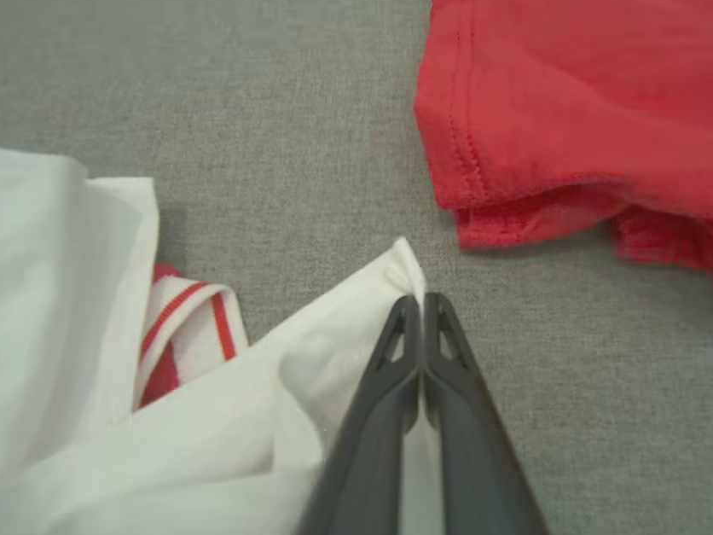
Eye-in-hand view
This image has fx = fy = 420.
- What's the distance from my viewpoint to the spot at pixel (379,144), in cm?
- 15.3 centimetres
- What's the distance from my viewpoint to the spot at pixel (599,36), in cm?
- 11.3 centimetres
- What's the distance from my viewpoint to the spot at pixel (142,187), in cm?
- 13.7 centimetres
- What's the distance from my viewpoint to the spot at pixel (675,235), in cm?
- 10.9 centimetres
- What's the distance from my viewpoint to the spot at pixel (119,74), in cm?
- 18.8 centimetres
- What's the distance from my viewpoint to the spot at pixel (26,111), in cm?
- 18.6 centimetres
